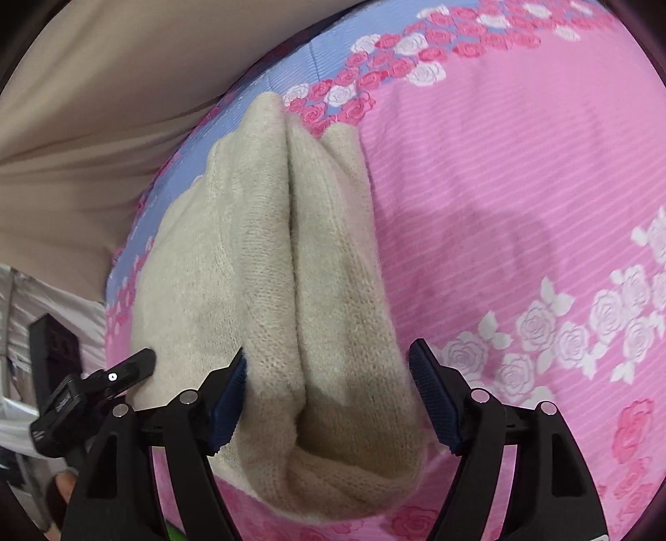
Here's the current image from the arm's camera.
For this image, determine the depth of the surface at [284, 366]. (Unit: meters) The surface at [284, 366] sits about 0.096 m away.
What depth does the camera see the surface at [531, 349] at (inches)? About 3.7 in from the camera.
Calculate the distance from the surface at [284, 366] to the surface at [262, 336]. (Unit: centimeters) Looks like 1.5 cm.
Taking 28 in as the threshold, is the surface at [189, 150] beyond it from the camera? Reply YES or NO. NO
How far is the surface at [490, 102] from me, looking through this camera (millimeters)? 122 mm or so.
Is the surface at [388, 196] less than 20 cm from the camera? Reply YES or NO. YES
